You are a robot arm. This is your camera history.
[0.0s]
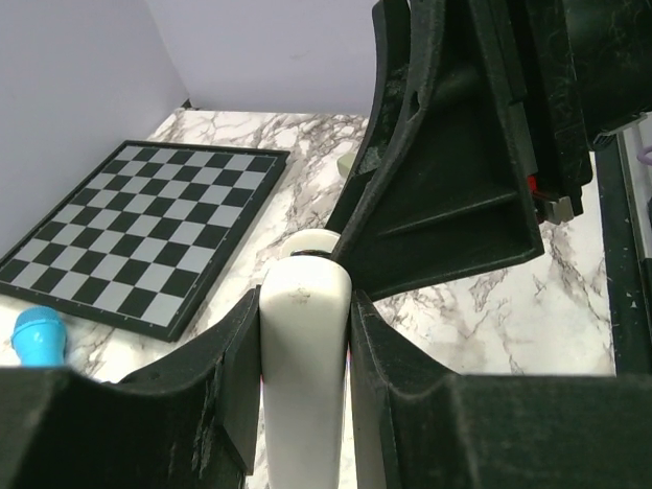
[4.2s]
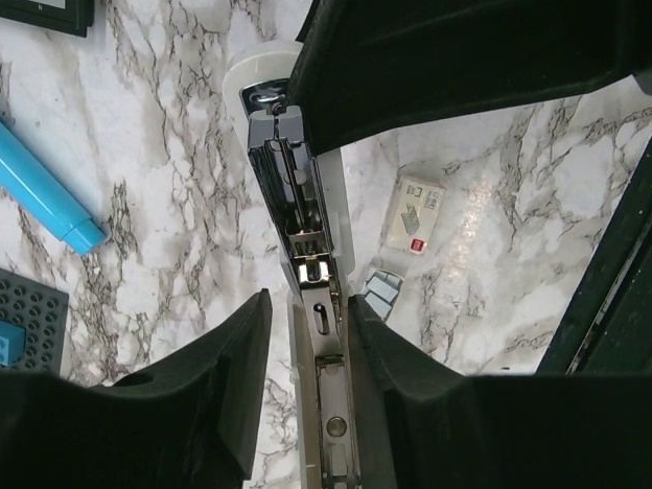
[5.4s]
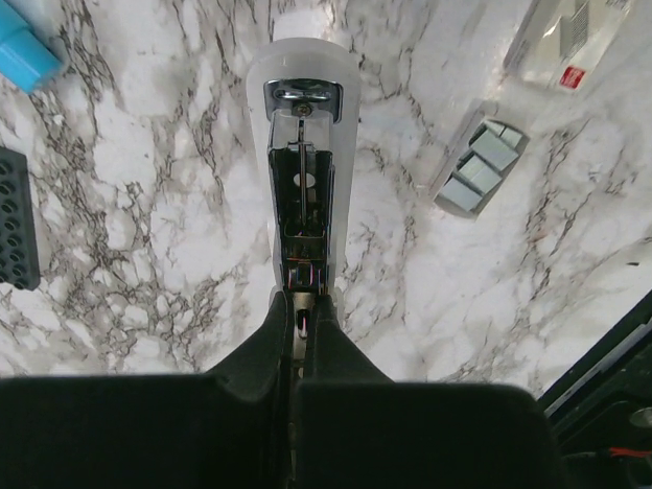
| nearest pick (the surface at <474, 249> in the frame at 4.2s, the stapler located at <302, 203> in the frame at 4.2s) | stapler located at <302, 203> in the frame at 4.2s |
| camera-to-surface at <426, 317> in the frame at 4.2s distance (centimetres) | 34.3 |
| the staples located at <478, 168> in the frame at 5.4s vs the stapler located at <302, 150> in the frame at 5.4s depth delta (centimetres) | 11.8 |
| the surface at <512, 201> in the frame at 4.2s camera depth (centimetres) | 30.4 |
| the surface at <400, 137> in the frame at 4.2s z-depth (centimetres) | 29.9 |
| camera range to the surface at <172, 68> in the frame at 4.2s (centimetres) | 30.3 |
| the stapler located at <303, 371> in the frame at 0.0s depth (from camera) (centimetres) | 12.9 |
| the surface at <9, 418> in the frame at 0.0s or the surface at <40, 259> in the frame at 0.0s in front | surface at <9, 418> in the frame at 0.0s |
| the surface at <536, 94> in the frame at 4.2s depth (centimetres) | 9.0 |
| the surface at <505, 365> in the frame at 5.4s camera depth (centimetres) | 33.3 |
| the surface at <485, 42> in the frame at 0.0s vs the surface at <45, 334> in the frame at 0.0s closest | surface at <485, 42> in the frame at 0.0s |
